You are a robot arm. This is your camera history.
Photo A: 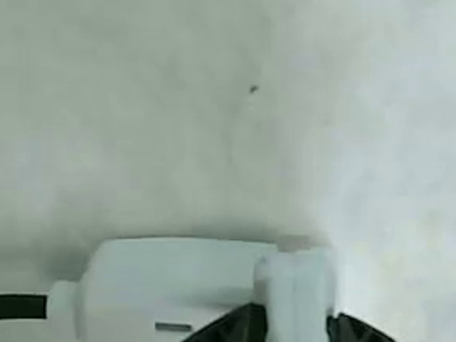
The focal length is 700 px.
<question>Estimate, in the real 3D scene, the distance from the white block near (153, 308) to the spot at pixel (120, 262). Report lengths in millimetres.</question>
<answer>12 millimetres</answer>
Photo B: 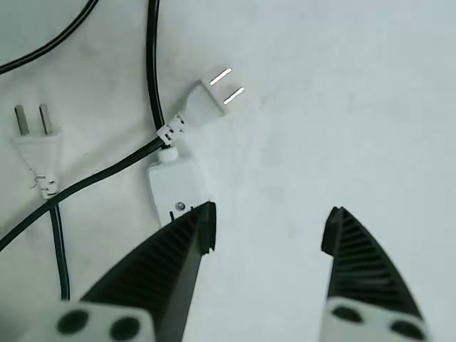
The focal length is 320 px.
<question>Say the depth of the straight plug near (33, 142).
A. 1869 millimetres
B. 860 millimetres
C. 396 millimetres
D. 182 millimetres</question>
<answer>D.</answer>
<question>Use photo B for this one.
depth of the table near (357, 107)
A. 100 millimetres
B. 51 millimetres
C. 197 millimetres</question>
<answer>C.</answer>
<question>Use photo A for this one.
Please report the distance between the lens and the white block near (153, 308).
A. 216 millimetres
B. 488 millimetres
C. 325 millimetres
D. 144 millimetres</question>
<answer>D.</answer>
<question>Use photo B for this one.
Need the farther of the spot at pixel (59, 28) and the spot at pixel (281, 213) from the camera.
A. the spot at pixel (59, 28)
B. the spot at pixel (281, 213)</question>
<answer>B.</answer>
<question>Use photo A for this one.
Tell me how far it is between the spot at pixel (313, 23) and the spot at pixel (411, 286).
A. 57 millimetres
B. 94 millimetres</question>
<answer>A.</answer>
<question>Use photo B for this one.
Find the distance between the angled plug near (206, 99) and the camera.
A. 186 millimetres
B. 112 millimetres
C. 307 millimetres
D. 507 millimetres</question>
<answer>A.</answer>
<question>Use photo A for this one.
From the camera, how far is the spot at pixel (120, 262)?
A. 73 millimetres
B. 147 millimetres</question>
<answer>B.</answer>
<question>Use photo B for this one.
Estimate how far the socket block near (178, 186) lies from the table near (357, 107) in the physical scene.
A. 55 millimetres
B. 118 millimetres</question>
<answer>B.</answer>
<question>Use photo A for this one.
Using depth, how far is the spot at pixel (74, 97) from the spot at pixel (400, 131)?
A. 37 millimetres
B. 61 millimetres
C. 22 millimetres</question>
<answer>B.</answer>
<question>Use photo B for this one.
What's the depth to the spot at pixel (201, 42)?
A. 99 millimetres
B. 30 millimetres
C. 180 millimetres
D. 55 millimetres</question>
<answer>C.</answer>
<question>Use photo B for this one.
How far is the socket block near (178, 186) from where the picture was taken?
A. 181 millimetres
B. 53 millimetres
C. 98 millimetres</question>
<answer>A.</answer>
